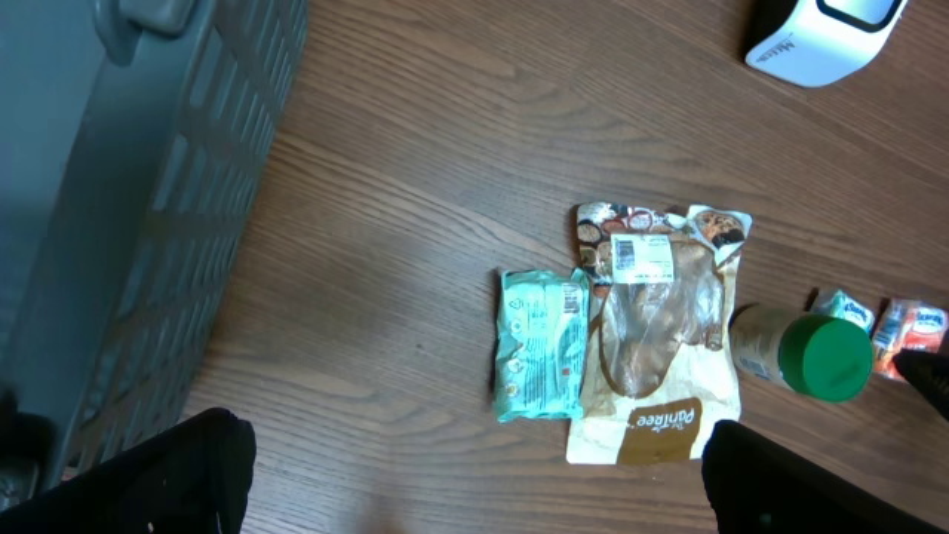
(1) If I pad the canvas so the jar ends up centred, which side needs no padding, left or right?
Solution: left
(2) Which direction, right or left, do you sweep the jar to get it closer to the gripper, as the camera sees it?
Solution: left
